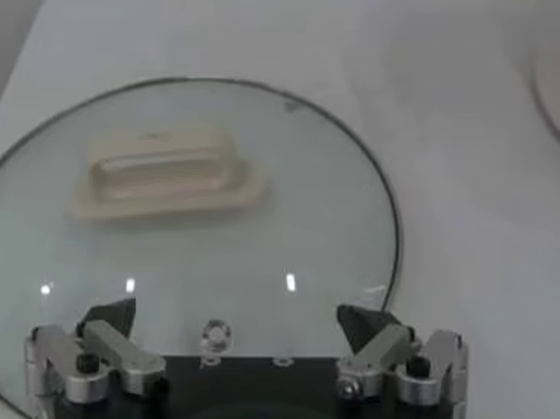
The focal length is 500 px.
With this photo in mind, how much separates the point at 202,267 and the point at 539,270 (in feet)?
0.627

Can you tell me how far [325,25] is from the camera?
463mm

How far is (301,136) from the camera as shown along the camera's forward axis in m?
0.362

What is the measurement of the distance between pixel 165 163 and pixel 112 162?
0.030 meters

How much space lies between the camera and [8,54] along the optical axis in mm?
592

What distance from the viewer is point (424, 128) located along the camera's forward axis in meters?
0.378

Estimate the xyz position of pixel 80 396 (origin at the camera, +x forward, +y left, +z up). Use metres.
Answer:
(0.141, 0.058, -0.055)

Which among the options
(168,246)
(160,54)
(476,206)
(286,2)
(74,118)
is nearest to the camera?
(168,246)

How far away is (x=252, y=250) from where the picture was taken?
0.302 metres

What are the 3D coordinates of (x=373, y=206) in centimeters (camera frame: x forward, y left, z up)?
(32.6, -5.7, 0.2)

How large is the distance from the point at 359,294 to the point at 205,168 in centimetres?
11.1

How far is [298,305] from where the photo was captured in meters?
0.284

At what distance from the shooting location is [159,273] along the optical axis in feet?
0.955

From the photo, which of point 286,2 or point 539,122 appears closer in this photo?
point 539,122

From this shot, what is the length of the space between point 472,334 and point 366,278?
6.0cm

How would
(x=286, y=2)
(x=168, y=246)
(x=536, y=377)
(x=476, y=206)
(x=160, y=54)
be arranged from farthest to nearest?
(x=286, y=2) → (x=160, y=54) → (x=476, y=206) → (x=168, y=246) → (x=536, y=377)

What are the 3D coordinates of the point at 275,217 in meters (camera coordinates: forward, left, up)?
(0.317, 0.004, -0.005)

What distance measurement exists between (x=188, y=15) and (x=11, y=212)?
0.878 ft

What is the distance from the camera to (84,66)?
427 mm

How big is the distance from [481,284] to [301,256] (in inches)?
3.95

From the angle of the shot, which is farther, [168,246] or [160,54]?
[160,54]

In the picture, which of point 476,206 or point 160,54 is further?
point 160,54

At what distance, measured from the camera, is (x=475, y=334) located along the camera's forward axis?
28.1 centimetres
